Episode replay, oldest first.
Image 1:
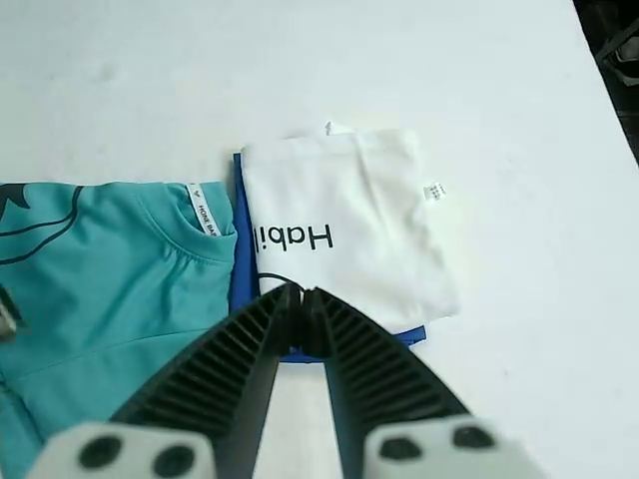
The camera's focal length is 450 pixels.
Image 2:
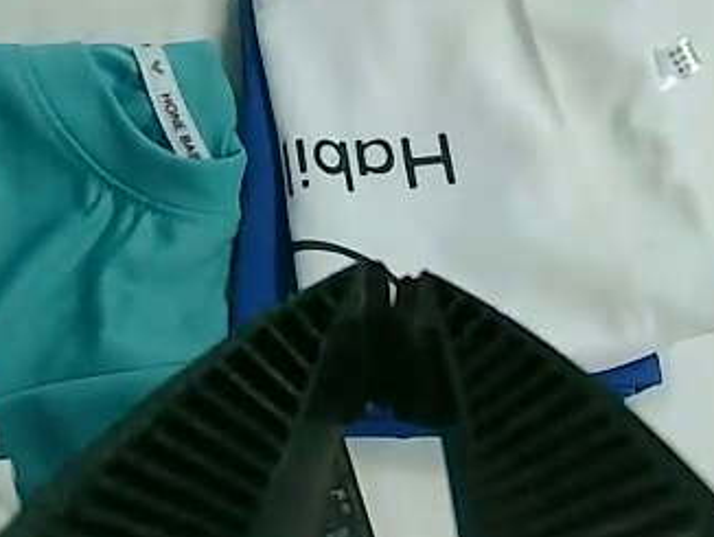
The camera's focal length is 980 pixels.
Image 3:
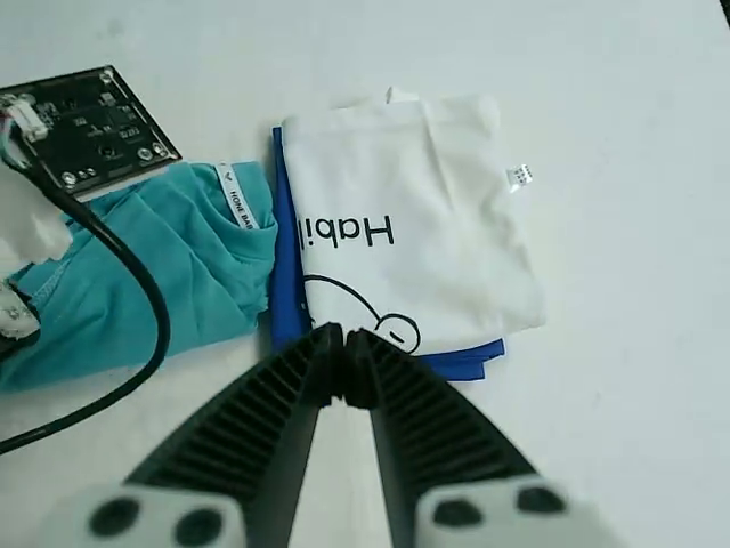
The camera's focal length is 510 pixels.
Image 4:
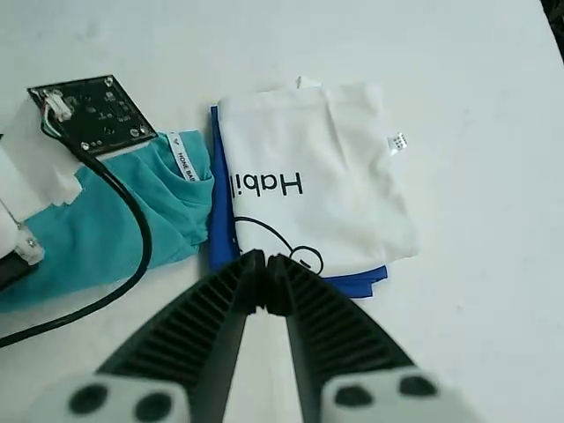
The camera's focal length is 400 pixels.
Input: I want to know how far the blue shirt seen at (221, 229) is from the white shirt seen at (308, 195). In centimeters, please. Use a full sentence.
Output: The distance from the blue shirt seen at (221, 229) to the white shirt seen at (308, 195) is 7.5 cm.
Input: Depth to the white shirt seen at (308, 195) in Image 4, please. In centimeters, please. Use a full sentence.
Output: The distance from the camera to the white shirt seen at (308, 195) in Image 4 comes out to 32.1 cm.
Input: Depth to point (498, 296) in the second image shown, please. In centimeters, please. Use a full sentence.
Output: The photo places point (498, 296) in the second image shown at a depth of 32.3 cm.
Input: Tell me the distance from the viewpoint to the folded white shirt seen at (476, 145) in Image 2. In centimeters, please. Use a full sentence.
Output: The folded white shirt seen at (476, 145) in Image 2 lies at roughly 33.5 cm from the camera.
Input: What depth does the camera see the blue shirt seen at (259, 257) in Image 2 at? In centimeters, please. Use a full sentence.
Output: The distance from the camera to the blue shirt seen at (259, 257) in Image 2 is 33.0 cm.
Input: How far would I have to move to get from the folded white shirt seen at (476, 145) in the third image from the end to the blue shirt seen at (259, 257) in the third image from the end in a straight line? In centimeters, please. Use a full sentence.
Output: Going straight from the folded white shirt seen at (476, 145) in the third image from the end to the blue shirt seen at (259, 257) in the third image from the end covers 8.2 cm.
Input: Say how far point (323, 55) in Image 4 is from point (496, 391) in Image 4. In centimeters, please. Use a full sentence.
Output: The straight-line distance between point (323, 55) in Image 4 and point (496, 391) in Image 4 is 34.9 cm.
